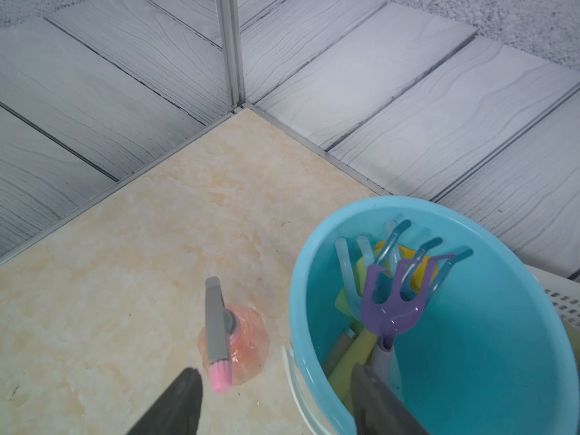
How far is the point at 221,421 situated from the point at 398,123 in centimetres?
48.9

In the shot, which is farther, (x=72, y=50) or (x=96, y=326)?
(x=72, y=50)

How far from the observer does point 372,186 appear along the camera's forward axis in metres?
0.50

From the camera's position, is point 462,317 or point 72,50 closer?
point 462,317

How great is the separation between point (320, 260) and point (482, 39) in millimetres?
329

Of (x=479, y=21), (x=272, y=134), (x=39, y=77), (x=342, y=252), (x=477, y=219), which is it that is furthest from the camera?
(x=272, y=134)

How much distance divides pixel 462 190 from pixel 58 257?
2.216 ft

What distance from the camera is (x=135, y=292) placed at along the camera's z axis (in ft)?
1.17

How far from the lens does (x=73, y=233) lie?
39.5 centimetres

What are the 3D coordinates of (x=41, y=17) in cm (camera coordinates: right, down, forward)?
(-33.0, -24.8, 32.0)

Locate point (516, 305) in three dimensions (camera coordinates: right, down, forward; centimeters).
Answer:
(19.8, 7.2, 22.1)

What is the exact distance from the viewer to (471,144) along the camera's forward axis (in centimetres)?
38.6

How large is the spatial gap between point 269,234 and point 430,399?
294 millimetres

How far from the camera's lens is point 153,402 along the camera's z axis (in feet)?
0.94

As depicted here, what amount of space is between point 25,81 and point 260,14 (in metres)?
0.39

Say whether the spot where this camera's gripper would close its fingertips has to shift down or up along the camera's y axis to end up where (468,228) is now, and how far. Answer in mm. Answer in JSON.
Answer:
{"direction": "up", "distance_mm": 45}

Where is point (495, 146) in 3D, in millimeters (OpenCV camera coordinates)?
(292, -93, 369)

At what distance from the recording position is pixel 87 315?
0.33 m

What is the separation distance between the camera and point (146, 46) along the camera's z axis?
0.43m

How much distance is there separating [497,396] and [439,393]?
6.9 cm

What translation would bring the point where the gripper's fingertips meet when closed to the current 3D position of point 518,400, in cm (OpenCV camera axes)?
(18.4, 7.9, 10.2)

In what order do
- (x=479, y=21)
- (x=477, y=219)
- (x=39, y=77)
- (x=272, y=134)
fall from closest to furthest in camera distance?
1. (x=479, y=21)
2. (x=39, y=77)
3. (x=477, y=219)
4. (x=272, y=134)

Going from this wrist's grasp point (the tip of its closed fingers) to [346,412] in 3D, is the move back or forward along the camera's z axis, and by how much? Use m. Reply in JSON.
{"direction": "forward", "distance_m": 0.064}

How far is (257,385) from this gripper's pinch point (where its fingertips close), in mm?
264

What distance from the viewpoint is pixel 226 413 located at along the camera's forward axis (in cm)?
28.9

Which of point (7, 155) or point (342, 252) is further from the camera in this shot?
point (7, 155)

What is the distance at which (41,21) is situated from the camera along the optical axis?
321 millimetres
